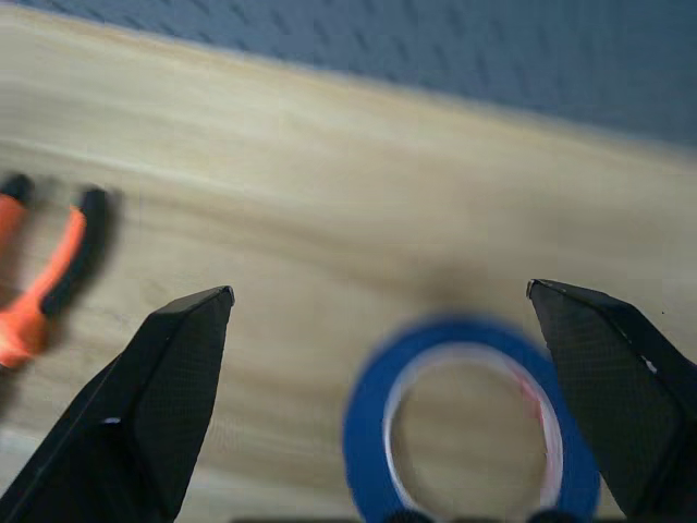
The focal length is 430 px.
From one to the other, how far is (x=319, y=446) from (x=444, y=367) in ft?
0.22

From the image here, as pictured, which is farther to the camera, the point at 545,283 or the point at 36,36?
the point at 36,36

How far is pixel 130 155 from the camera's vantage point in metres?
0.24

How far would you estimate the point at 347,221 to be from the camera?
23.5cm

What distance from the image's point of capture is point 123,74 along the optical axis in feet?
0.84

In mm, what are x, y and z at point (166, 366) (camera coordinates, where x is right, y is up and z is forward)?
(-28, -17, 69)

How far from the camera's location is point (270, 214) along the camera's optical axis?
233 millimetres

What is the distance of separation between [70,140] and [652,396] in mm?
277

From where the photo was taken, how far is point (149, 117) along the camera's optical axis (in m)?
0.25

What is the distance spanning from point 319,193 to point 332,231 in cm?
2.5

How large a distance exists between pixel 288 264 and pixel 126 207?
91 mm

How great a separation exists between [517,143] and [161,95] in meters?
0.22

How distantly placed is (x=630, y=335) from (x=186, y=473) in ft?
0.26

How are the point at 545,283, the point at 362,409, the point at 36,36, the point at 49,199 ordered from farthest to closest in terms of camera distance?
the point at 36,36
the point at 49,199
the point at 362,409
the point at 545,283

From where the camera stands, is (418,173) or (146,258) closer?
(146,258)

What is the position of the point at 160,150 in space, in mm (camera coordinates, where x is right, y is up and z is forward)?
(-103, 62, 240)

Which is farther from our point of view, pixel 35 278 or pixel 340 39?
pixel 340 39

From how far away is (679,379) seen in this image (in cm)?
6.4

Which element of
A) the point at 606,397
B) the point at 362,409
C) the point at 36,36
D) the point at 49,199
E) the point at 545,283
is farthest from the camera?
the point at 36,36

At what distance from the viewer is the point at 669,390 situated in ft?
0.20

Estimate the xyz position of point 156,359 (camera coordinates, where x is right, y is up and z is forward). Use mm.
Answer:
(-29, -15, 67)

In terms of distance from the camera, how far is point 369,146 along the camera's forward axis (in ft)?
0.84

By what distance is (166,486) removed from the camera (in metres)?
0.07
